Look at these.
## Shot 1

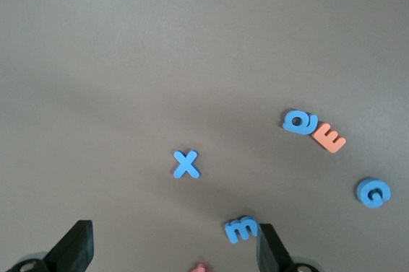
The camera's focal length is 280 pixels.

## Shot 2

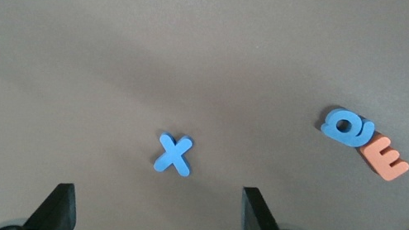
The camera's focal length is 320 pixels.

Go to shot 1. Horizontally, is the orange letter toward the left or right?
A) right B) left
A) right
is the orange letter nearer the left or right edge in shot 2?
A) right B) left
A) right
